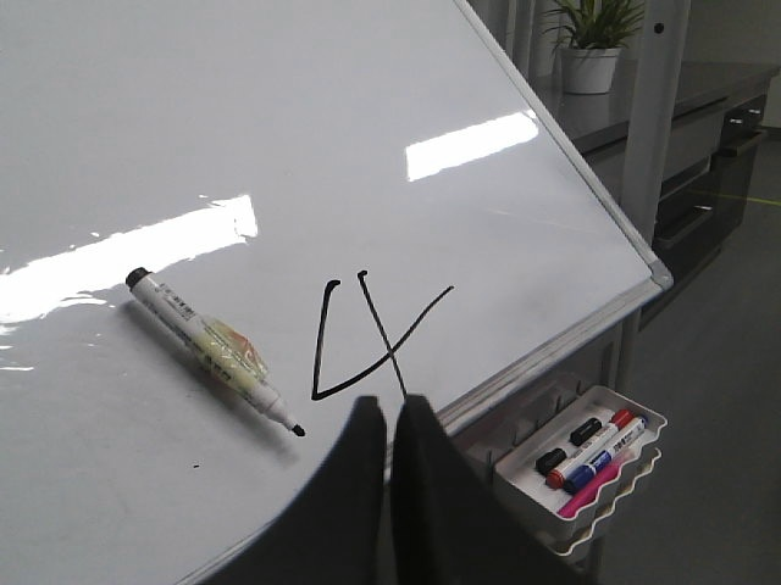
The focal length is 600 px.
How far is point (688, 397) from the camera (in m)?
1.660
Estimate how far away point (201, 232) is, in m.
0.392
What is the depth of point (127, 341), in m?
0.338
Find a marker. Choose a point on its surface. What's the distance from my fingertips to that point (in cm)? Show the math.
Where the fingertips would meet: at (389, 439), depth ≈ 11.6 cm
Marker: at (223, 350), depth ≈ 33.4 cm
Forward = object depth − fingertip depth = 33.4 − 11.6 = 21.8 cm
Right of the fingertips ≈ -9.2 cm
Down from the fingertips ≈ 1.2 cm
Straight-line distance = √(forward² + right² + down²) = √(21.8² + (-9.2)² + 1.2²) = 23.7 cm
